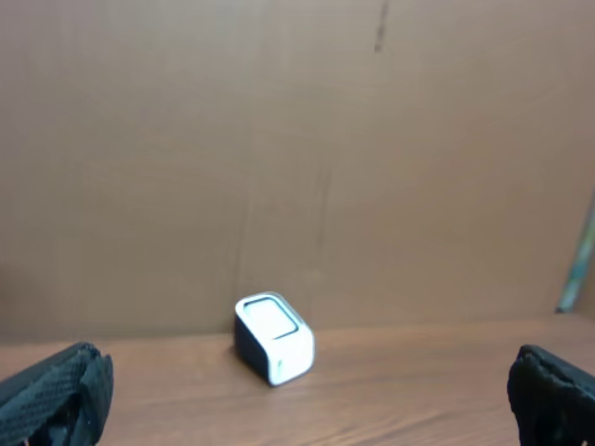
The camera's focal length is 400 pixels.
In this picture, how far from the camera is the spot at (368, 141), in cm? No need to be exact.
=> Somewhere near 72 cm.
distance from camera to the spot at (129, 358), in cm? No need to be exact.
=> 62 cm or so.
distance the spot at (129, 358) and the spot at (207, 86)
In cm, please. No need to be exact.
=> That's roughly 44 cm.
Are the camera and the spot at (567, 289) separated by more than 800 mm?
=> Yes
